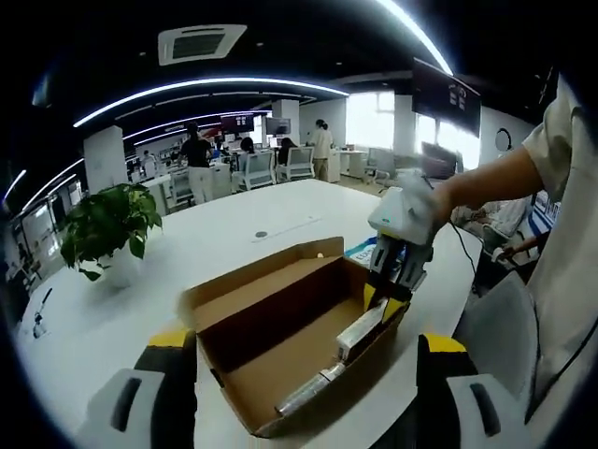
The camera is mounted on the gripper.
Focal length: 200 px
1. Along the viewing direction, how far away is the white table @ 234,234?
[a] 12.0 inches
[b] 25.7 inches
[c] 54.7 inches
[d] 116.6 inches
[b] 25.7 inches
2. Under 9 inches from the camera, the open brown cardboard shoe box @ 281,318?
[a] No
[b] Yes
[a] No
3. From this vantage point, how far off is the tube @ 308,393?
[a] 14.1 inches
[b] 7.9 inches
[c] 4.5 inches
[b] 7.9 inches
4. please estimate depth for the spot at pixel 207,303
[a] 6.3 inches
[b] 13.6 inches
[b] 13.6 inches
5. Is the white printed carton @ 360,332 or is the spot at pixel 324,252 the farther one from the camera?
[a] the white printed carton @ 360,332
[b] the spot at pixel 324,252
[b] the spot at pixel 324,252
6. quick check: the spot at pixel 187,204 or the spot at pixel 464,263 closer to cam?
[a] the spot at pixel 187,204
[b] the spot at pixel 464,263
[b] the spot at pixel 464,263
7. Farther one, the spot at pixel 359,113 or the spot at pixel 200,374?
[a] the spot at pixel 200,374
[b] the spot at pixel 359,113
[b] the spot at pixel 359,113
